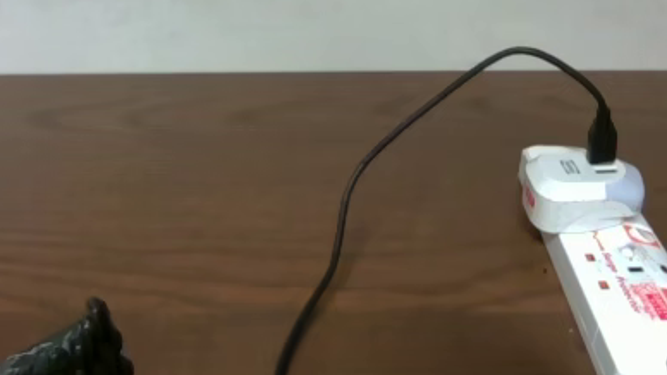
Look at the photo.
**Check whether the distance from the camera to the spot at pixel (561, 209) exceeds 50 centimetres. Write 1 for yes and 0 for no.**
0

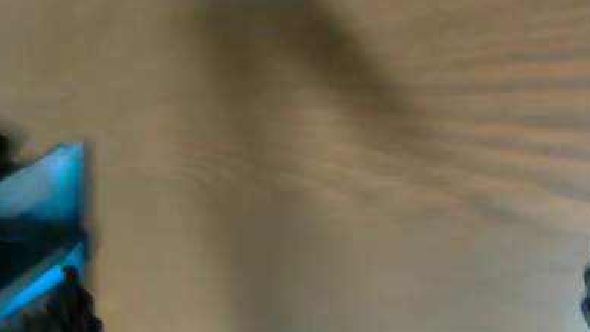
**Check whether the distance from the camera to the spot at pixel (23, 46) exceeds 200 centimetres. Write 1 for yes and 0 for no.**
0

